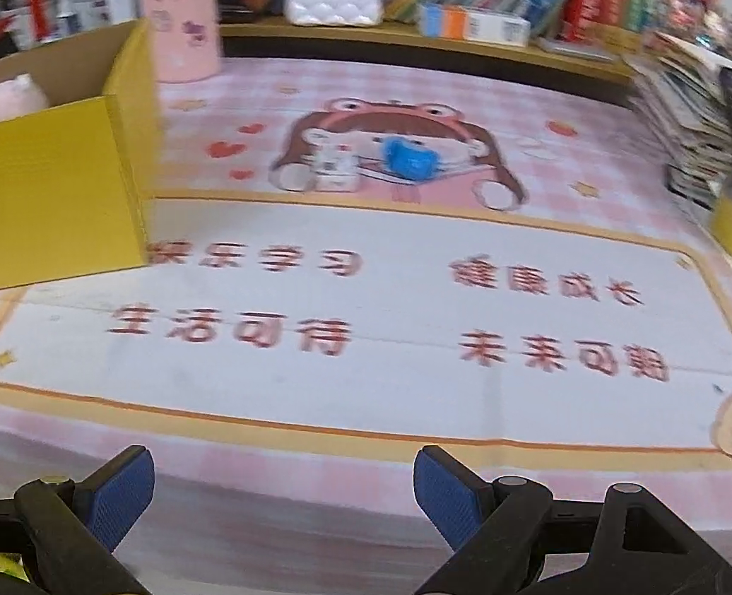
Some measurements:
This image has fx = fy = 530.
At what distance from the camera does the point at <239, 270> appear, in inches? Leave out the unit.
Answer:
12.6
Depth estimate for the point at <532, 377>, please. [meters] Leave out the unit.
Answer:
0.276
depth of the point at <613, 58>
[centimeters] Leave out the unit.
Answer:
66.7
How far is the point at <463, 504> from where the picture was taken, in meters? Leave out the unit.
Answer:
0.099
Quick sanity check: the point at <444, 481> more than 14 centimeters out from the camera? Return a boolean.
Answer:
False
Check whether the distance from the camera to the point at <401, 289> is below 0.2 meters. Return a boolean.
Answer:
False
